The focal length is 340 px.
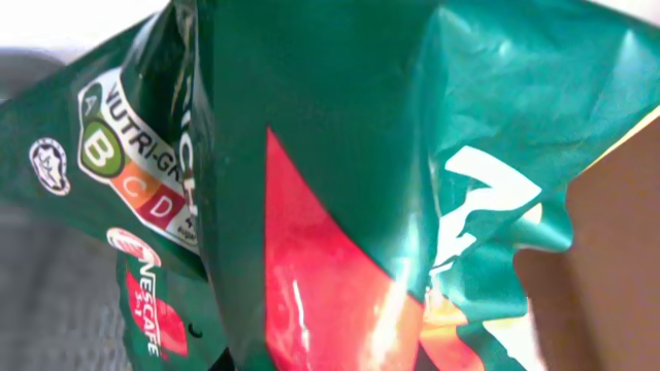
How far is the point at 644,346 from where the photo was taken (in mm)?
417

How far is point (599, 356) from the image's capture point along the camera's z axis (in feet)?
1.518

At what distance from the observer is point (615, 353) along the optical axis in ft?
1.484

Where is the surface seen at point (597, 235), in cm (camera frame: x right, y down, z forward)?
(39.7, 7.5, 48.6)

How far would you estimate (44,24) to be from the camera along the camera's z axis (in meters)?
0.314

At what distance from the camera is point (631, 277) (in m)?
0.436

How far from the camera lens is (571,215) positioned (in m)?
0.533

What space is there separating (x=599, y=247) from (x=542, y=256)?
72mm

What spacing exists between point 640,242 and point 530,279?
140 millimetres

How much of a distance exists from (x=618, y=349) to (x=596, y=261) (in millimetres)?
117

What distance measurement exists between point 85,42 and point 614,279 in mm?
705

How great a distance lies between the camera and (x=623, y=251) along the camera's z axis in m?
0.447

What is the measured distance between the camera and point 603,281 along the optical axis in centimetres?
47.3

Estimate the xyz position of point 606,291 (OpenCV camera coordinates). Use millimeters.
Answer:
(395, 151, 467)

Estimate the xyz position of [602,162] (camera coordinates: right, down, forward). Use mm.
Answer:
(405, -32, 487)

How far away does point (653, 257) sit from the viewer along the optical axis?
0.412 meters
